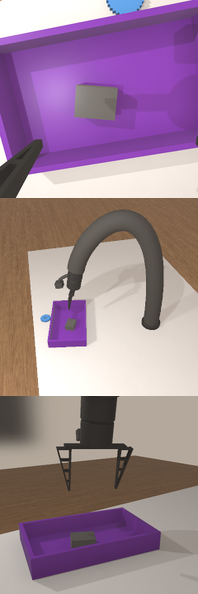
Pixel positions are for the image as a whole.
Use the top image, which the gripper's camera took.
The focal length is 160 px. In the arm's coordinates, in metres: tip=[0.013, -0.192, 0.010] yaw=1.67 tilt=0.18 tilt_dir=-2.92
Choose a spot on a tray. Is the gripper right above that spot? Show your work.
Tray: at (123, 55)
Spot straight below the gripper: (112, 107)
Offset right in the image ≈ 0.018 m
Offset up in the image ≈ 0.068 m
Image right, in the arm's axes = (cos(yaw), sin(yaw)) = (cos(1.67), sin(1.67)) = (-0.099, 0.995)
Image up, in the arm's axes = (-sin(yaw), cos(yaw)) = (-0.995, -0.099)
Move = offset right * image right + offset up * image up = 0.018 * (-0.099, 0.995) + 0.068 * (-0.995, -0.099) = (-0.069, 0.011) m
Goal = tip + move = (0.013, -0.192) + (-0.069, 0.011) = (-0.056, -0.181) m
Distance to move = sqrt((-0.069)^2 + 0.011^2) = 0.070 m
Lined up (within 0.02 m)? 0.070 >= 0.02, so no
